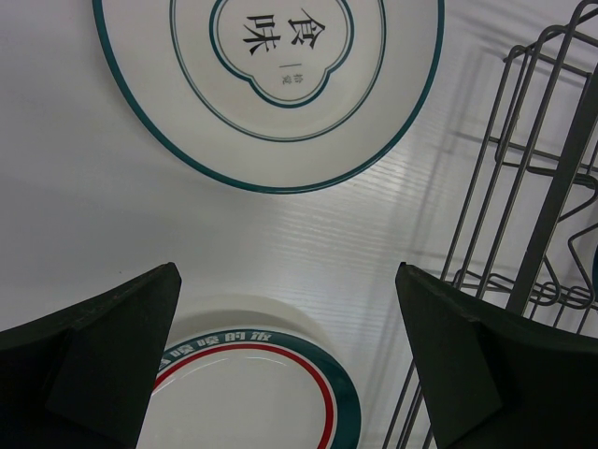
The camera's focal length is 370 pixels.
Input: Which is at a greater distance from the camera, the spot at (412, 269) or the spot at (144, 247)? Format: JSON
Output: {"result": "spot at (144, 247)"}
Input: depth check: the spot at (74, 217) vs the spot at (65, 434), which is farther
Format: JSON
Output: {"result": "spot at (74, 217)"}
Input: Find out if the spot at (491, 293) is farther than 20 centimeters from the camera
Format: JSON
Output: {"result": true}
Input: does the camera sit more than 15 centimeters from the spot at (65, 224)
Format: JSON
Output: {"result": true}
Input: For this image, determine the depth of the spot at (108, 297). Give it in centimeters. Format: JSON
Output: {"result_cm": 10.3}
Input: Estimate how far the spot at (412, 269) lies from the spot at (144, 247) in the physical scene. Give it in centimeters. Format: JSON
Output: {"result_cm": 17.7}
